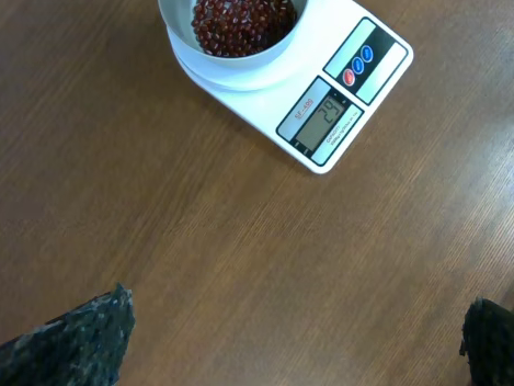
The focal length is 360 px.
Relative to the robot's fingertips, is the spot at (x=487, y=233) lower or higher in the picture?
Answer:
Higher
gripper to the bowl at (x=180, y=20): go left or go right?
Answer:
Left
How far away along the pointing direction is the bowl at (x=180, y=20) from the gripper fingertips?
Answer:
26.2 cm
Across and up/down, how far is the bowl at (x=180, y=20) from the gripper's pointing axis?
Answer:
10.5 cm to the left, 6.9 cm up
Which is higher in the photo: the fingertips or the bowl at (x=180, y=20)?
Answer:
The bowl at (x=180, y=20)
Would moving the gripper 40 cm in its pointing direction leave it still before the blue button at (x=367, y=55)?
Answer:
Nope
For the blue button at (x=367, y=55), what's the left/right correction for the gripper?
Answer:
6.0 cm to the right
